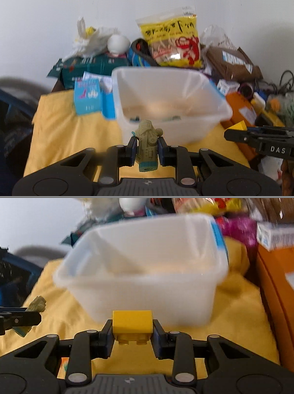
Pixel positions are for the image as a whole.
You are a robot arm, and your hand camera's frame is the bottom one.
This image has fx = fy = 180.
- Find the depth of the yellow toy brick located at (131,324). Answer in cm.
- The depth is 12.1 cm.
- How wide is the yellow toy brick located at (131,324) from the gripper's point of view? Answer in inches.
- It measures about 1.1 in.
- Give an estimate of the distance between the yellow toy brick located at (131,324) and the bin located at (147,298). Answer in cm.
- 14.6 cm
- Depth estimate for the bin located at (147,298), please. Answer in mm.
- Somewhere near 266 mm.
